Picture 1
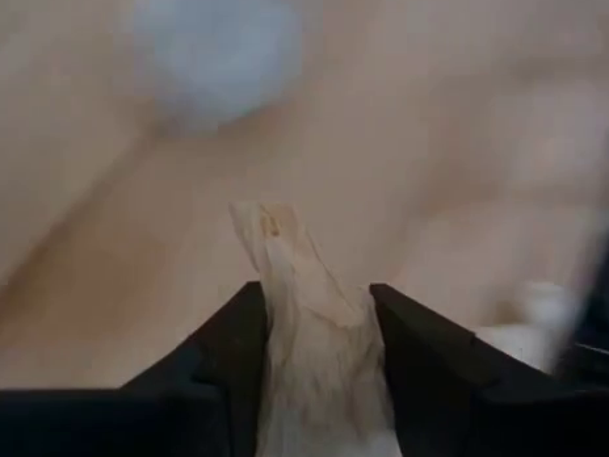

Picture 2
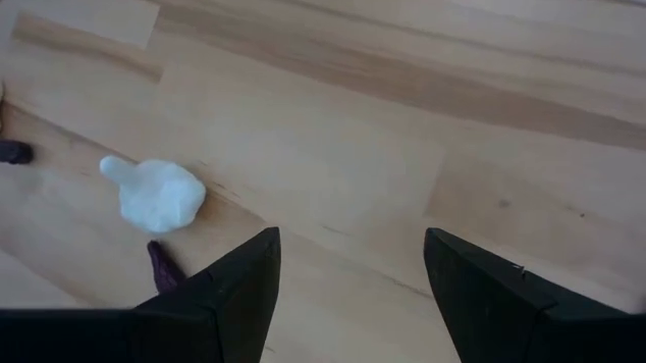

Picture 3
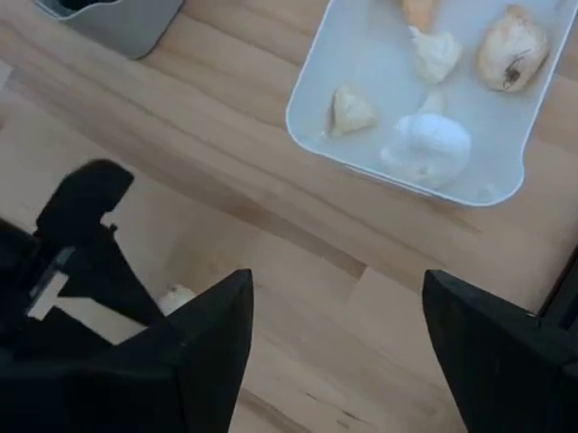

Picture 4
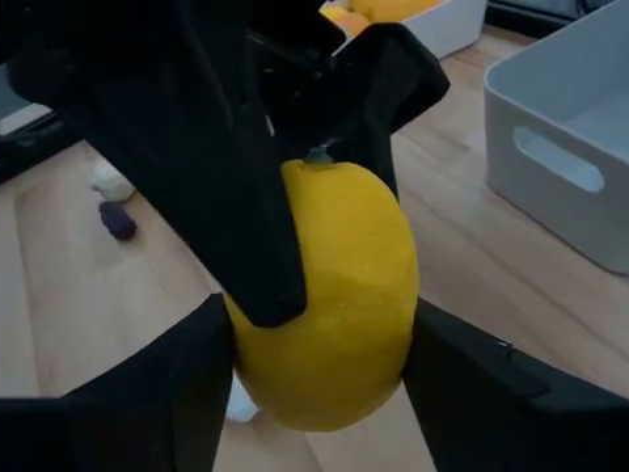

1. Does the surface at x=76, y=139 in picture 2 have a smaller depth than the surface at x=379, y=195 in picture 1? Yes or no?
no
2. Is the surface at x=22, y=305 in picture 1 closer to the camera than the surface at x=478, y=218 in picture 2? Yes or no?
yes
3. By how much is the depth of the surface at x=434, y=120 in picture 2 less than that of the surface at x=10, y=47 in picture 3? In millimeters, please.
209 millimeters
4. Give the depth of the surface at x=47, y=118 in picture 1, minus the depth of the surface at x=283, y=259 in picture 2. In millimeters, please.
-111 millimeters
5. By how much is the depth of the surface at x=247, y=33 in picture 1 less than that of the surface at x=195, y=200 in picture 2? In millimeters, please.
70 millimeters
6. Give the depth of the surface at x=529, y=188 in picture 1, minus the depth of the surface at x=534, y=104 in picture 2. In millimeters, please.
121 millimeters
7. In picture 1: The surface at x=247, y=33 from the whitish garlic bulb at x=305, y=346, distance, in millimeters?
roughly 137 millimeters
